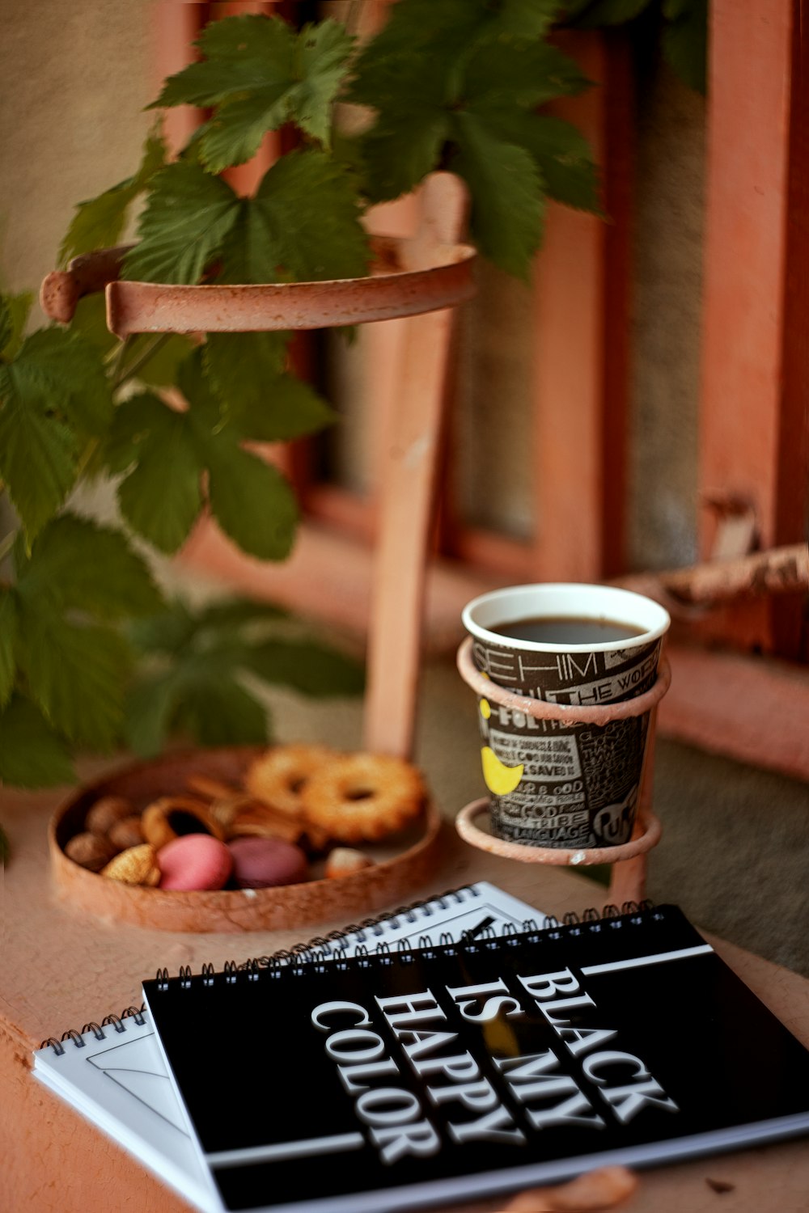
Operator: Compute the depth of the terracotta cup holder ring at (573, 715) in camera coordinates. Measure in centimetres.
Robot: ~67.5 cm.
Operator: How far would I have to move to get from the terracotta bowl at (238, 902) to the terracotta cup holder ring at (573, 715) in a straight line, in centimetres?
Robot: ~16.8 cm.
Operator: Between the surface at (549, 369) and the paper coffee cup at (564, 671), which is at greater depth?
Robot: The surface at (549, 369).
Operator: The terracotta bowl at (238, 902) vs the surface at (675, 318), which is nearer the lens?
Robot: The terracotta bowl at (238, 902).
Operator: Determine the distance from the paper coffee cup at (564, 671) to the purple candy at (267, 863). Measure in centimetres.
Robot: ~17.8 cm.
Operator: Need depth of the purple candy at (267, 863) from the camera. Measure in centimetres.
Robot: ~78.6 cm.
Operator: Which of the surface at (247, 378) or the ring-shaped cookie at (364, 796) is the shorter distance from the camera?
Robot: The surface at (247, 378).
